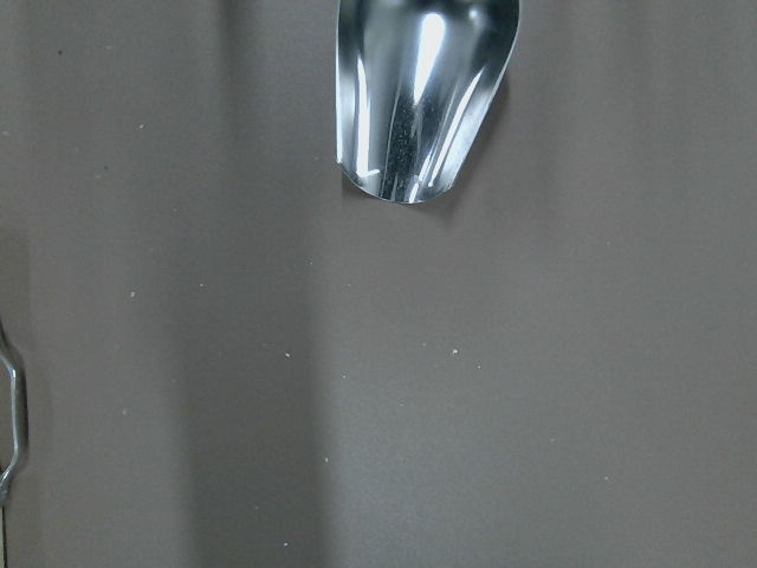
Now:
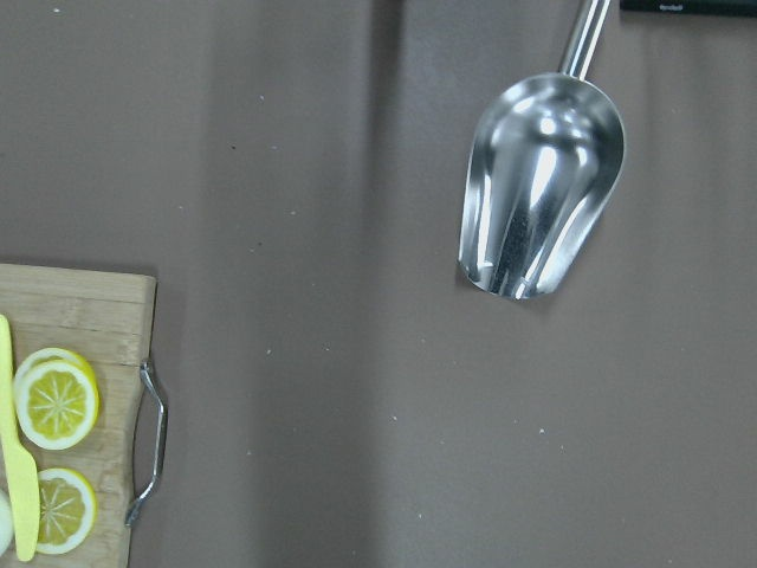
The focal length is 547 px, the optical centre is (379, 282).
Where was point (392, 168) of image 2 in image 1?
[254, 61]
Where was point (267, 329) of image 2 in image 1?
[128, 268]
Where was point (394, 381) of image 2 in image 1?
[283, 313]
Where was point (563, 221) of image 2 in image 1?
[456, 104]
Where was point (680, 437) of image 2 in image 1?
[607, 342]
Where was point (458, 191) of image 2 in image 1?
[330, 84]
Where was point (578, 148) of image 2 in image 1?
[469, 11]
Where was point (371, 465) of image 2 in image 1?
[267, 410]
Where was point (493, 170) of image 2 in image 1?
[368, 49]
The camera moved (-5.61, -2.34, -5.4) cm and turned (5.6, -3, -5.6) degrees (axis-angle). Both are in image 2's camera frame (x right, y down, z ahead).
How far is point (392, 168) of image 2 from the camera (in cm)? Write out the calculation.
In image 1: (254, 61)
Lens distortion: small
Without the rotation = (254, 61) rotated by (-5.6, 3, 5.6) degrees = (306, 114)
Disparity in x = 306 − 392 = -86 px
Pixels from centre = 306 − 379 = -73 px
Depth = (focal length × move right − pixels from centre × move ahead) / disparity = (547 × (-5.61) − (-73) × (-5.4)) / (-86) = (-3068.67 − 394.2) / (-86) = -3462.87 / (-86) = 40.3 cm
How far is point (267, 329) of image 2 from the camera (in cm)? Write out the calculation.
In image 1: (128, 268)
Lens distortion: small
Without the rotation = (128, 268) rotated by (-5.6, 3, 5.6) degrees = (162, 299)
Disparity in x = 162 − 267 = -105 px
Pixels from centre = 162 − 379 = -217 px
Depth = (focal length × move right − pixels from centre × move ahead) / disparity = (547 × (-5.61) − (-217) × (-5.4)) / (-105) = (-3068.67 − 1171.8) / (-105) = -4240.47 / (-105) = 40.4 cm
